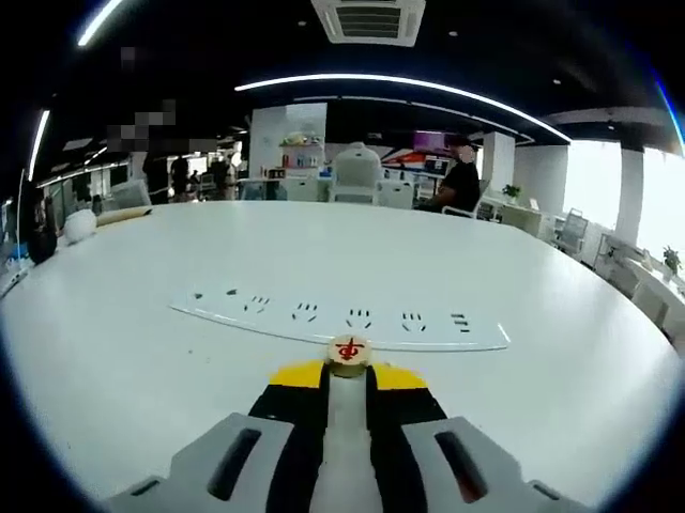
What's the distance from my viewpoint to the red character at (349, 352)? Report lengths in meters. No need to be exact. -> About 0.12 meters.
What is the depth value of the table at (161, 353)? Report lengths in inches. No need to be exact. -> 4 inches from the camera.
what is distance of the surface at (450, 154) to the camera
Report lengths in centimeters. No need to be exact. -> I'd estimate 239 centimeters.
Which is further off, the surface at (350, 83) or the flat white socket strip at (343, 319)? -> My answer is the surface at (350, 83).
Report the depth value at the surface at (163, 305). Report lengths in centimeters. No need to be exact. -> The camera is 16 centimeters from the surface at (163, 305).
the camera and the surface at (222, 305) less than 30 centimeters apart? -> Yes
